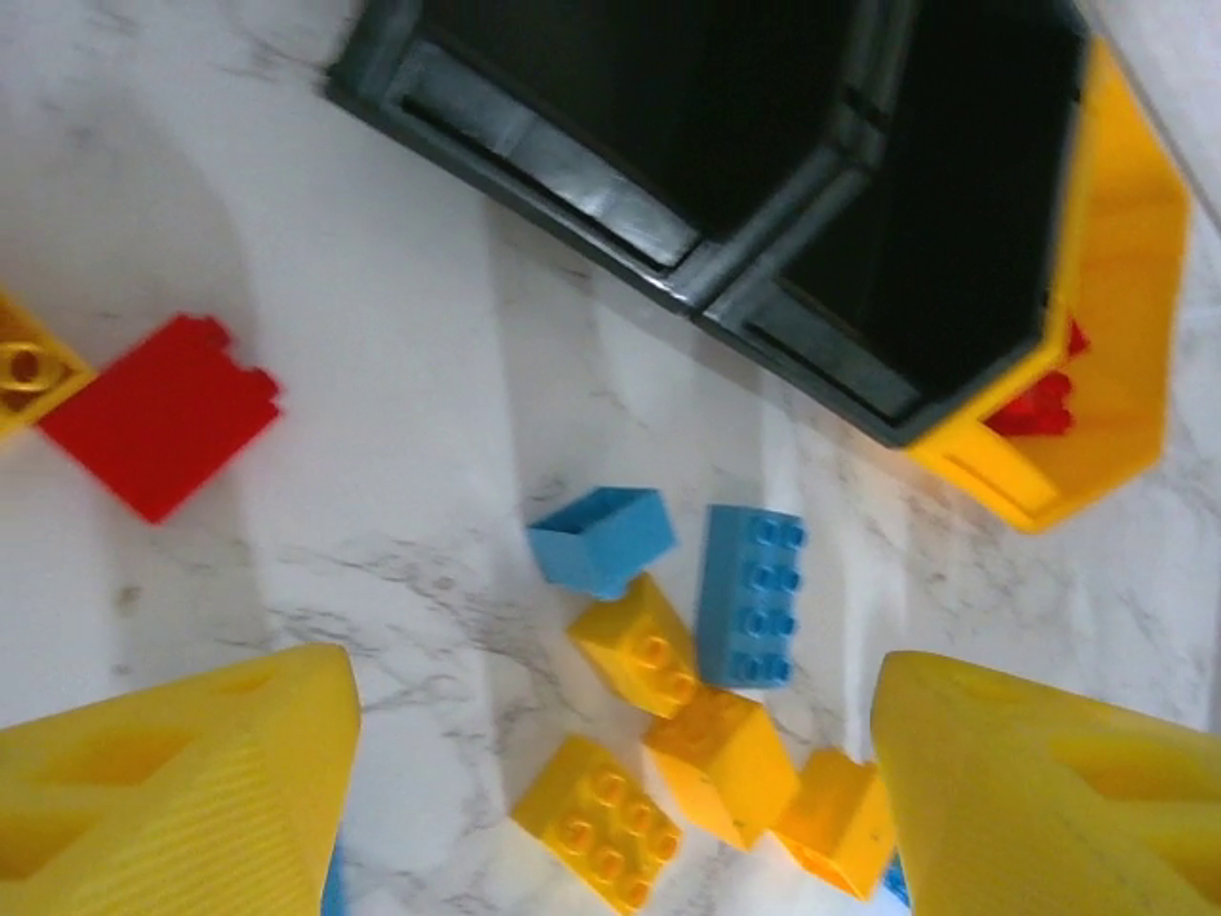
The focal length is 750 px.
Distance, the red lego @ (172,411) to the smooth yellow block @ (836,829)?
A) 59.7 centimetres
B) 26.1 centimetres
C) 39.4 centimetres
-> B
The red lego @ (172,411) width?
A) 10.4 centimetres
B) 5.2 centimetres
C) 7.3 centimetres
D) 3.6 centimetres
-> D
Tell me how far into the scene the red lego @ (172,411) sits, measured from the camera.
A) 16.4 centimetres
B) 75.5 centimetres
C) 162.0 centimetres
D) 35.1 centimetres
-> A
